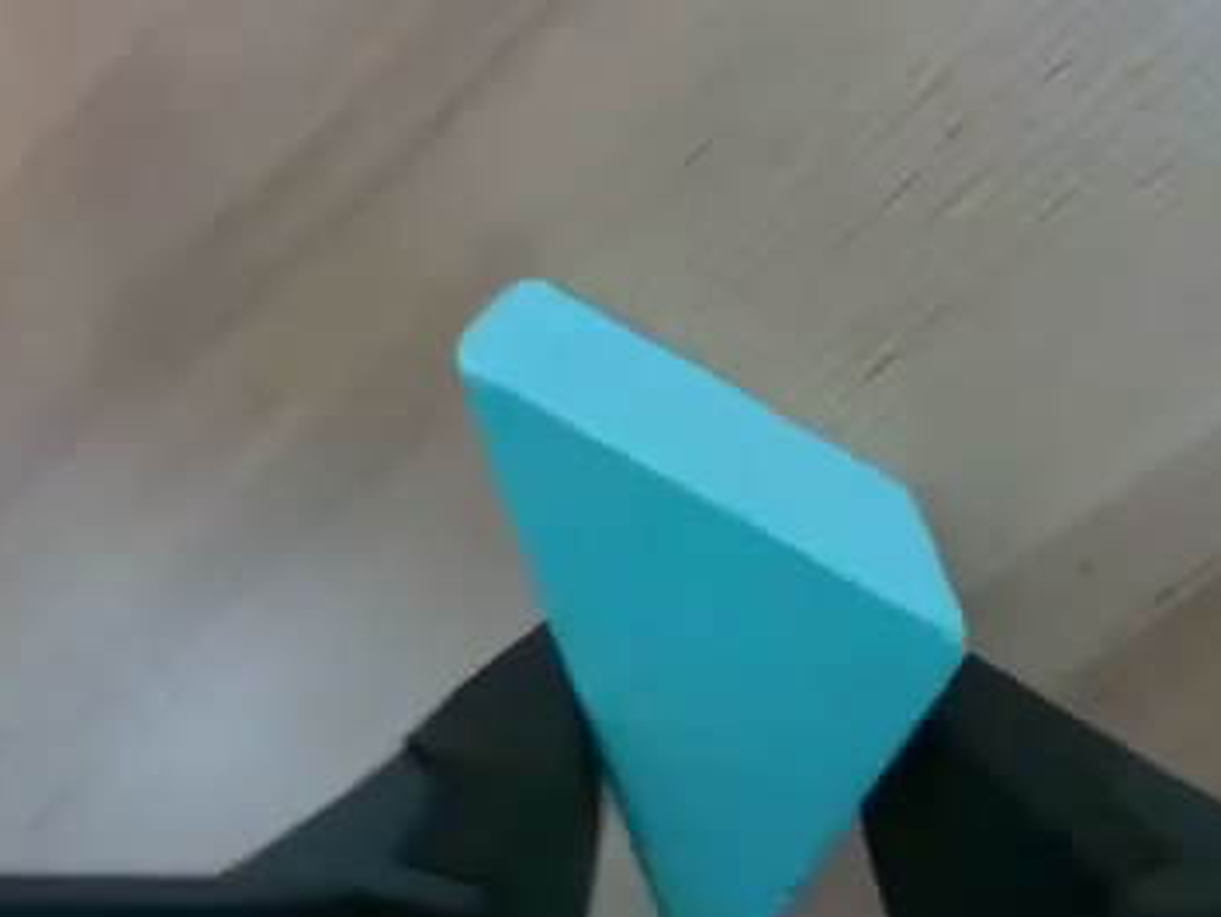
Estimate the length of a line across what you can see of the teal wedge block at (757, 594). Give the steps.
Physical span ~ 3.3 cm
Opposite edges: (569, 665), (929, 530)
Span in pixels = sqrt((929 - 569)**2 + (665 - 530)**2) = 384 px
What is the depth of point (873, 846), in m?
0.10
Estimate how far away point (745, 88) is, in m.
0.10
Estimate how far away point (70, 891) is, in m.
0.04
